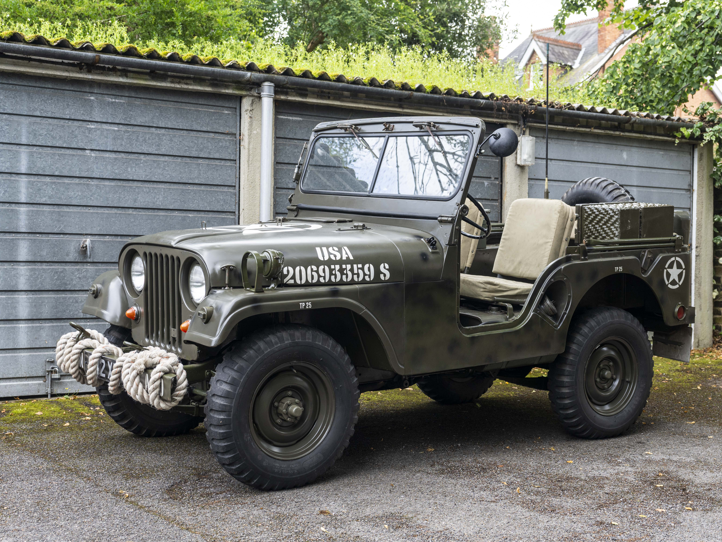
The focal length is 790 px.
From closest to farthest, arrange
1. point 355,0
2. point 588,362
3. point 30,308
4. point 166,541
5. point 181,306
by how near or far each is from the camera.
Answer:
point 166,541 → point 181,306 → point 588,362 → point 30,308 → point 355,0

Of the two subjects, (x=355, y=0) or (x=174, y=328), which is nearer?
(x=174, y=328)

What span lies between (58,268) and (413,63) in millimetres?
6858

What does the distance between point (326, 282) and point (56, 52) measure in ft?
12.4

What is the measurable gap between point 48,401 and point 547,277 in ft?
14.1

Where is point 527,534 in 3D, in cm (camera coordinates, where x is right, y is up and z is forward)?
(77, -122, 362)

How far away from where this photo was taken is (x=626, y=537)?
3580 mm

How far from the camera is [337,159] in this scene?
5.59 m

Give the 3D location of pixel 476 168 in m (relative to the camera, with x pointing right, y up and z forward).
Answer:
(1.33, 1.18, 8.99)

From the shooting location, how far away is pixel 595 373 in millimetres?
5532

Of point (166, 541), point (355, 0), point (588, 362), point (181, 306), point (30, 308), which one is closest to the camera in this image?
point (166, 541)

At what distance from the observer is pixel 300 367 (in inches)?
168

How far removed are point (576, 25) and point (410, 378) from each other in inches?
1471

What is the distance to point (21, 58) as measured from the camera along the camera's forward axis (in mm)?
6547

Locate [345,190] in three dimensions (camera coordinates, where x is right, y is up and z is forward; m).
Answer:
(-0.11, 0.56, 5.44)

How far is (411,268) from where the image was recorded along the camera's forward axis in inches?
179

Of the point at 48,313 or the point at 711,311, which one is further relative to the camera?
the point at 711,311

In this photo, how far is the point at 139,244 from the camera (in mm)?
4694

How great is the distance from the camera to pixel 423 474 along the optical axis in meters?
4.61

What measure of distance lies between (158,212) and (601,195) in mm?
3925

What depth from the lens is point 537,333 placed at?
16.7 feet

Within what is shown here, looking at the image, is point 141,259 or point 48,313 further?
point 48,313

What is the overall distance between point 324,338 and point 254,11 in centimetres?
1997
